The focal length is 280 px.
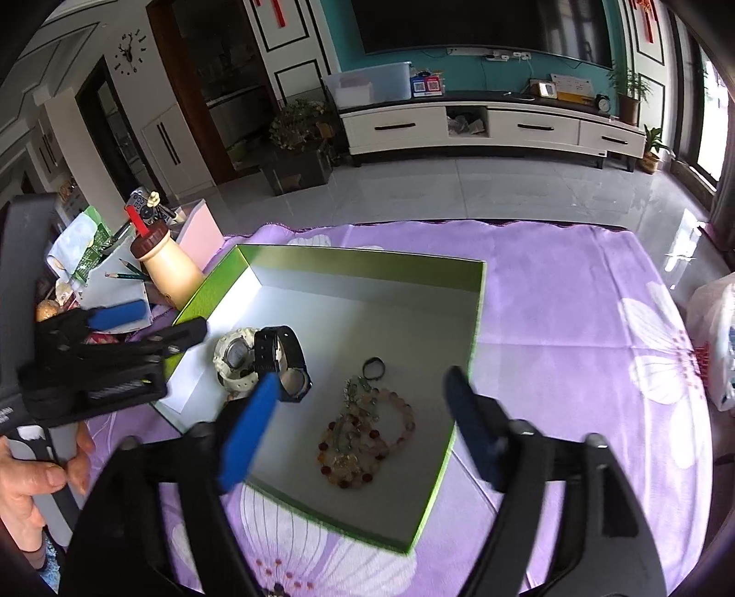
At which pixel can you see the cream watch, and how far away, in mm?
(234,354), 262 mm

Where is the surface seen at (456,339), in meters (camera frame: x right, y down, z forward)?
(0.085, 0.037, 0.246)

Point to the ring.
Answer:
(373, 368)

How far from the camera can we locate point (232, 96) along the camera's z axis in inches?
91.92

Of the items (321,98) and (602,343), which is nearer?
(602,343)

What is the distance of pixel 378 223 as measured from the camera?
40.2cm

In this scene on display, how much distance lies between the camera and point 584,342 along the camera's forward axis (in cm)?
20.9

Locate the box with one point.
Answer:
(472, 312)

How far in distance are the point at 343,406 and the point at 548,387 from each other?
7.02 inches

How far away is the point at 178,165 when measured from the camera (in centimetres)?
212.2

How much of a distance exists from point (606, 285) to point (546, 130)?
60.97 inches

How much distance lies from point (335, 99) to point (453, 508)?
5.769 ft

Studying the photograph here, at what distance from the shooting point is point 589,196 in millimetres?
1054

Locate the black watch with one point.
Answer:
(283, 356)

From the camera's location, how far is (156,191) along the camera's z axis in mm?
2400

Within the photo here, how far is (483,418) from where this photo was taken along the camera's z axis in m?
0.07

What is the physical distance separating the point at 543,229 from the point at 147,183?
152.39 inches

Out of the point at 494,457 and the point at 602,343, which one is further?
the point at 602,343

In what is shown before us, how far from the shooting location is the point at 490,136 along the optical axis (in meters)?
1.32

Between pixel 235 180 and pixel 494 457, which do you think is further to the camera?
pixel 235 180

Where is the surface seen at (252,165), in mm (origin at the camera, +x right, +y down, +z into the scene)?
(-1065, -1283, 2363)
